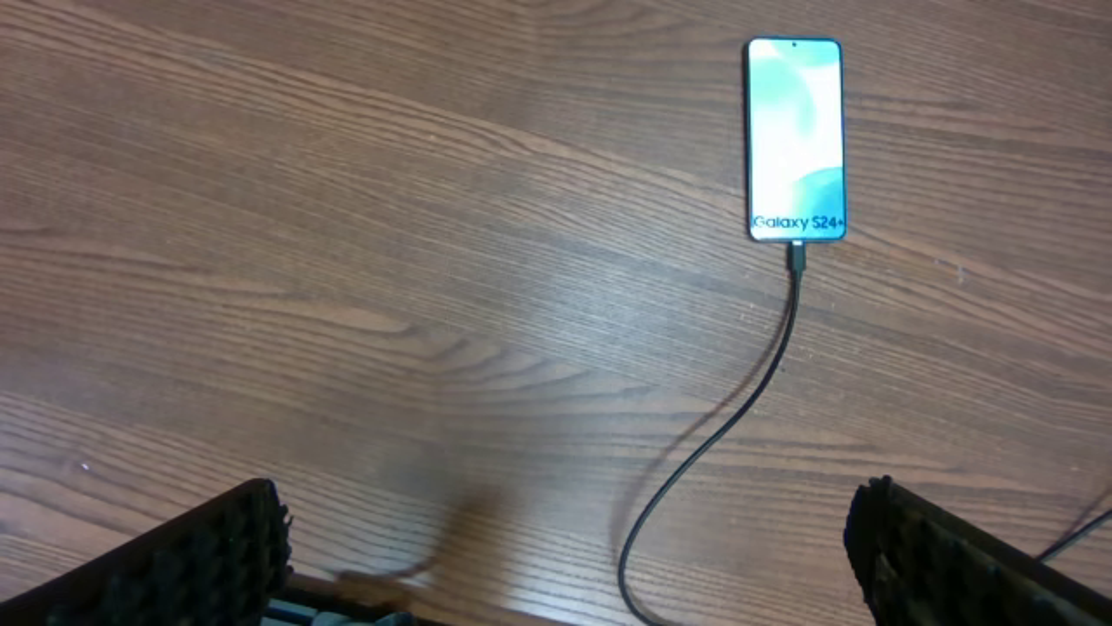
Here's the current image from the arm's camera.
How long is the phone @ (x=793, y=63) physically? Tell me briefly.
From one end to the other, the phone @ (x=793, y=63) is roughly 155 millimeters.

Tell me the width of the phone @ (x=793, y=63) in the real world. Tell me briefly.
A grasp on the phone @ (x=793, y=63) requires a jaw opening of about 74 millimeters.

